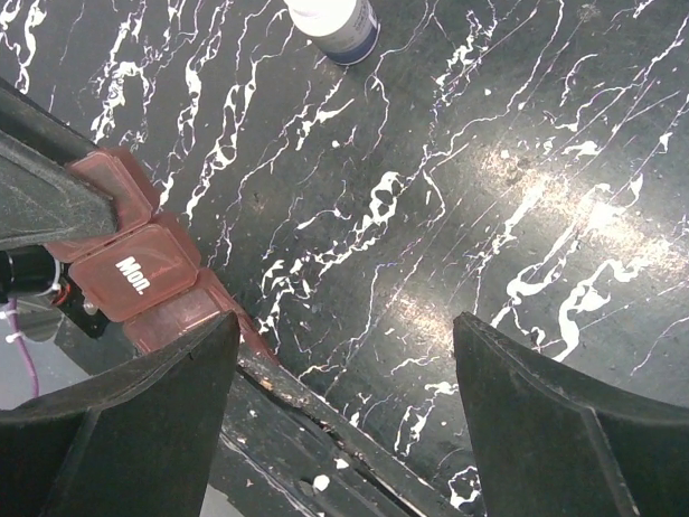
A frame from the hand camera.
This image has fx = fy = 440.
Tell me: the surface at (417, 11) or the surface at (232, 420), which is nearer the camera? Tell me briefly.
Going with the surface at (417, 11).
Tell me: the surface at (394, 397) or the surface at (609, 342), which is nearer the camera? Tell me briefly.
Going with the surface at (609, 342).
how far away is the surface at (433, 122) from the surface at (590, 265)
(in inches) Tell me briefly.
I get 6.2 inches.
